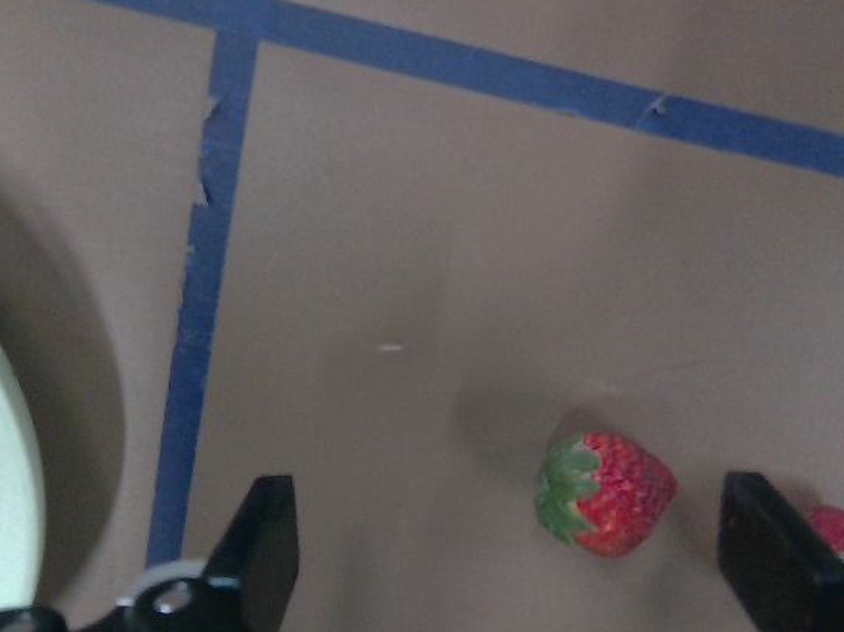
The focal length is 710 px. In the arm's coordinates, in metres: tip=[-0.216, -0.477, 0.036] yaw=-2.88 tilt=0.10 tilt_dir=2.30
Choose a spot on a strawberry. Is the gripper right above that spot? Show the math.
Strawberry: pixel (606, 489)
Spot straight below the gripper: (492, 427)
Gap right in the image ~ 0.025 m
Gap up in the image ~ -0.006 m
Image right, in the arm's axes = (cos(yaw), sin(yaw)) = (cos(-2.88), sin(-2.88)) = (-0.966, -0.259)
Image up, in the arm's axes = (-sin(yaw), cos(yaw)) = (0.259, -0.966)
Move = gap right * image right + gap up * image up = 0.025 * (-0.966, -0.259) + (-0.006) * (0.259, -0.966) = (-0.026, -0.001) m
Target = tip + move = (-0.216, -0.477) + (-0.026, -0.001) = (-0.242, -0.478) m
Distance to move = sqrt((-0.026)**2 + (-0.001)**2) = 0.026 m
Lined up (within 0.02 m)? 0.026 >= 0.02, so no
